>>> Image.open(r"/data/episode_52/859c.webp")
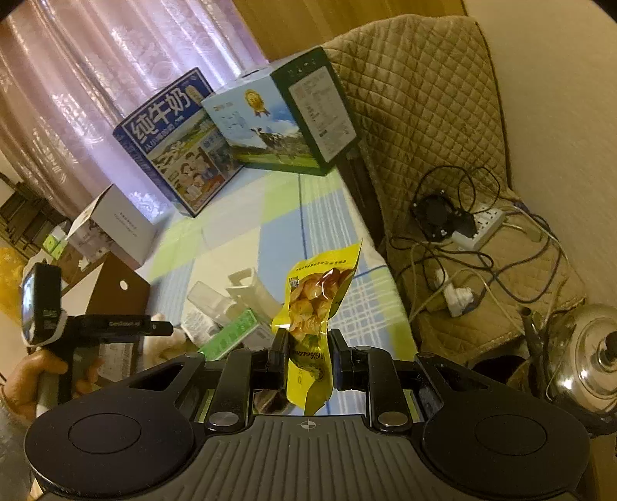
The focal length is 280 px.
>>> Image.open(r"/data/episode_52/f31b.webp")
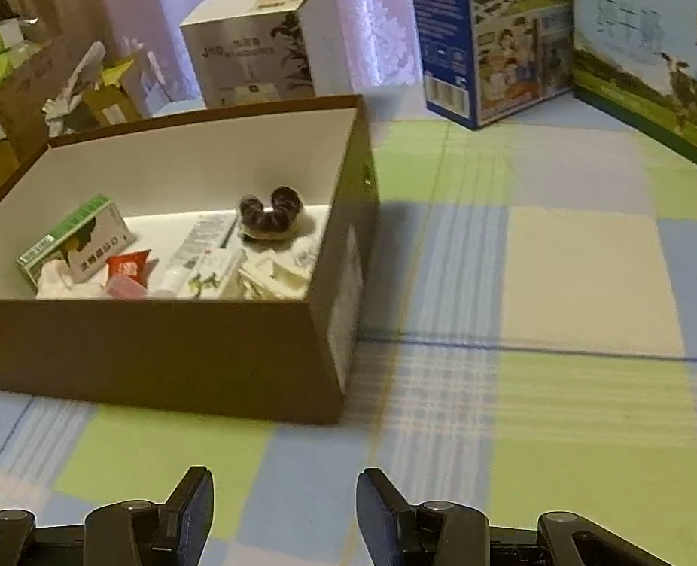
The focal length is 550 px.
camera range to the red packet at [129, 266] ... 48.9 cm
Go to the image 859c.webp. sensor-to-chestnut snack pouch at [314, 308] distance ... 12.5 cm
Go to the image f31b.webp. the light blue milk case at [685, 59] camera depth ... 49.2 cm
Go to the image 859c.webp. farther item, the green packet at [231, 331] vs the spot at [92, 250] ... the spot at [92, 250]
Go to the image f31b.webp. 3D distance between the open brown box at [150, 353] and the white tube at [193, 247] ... 19.4 cm
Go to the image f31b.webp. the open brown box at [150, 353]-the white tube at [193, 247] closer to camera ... the open brown box
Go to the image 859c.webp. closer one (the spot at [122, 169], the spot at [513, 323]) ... the spot at [513, 323]
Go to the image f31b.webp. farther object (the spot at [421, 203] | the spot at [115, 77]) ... the spot at [115, 77]
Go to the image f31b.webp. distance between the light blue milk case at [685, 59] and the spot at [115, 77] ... 113.8 cm
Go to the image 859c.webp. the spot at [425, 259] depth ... 66.3 cm
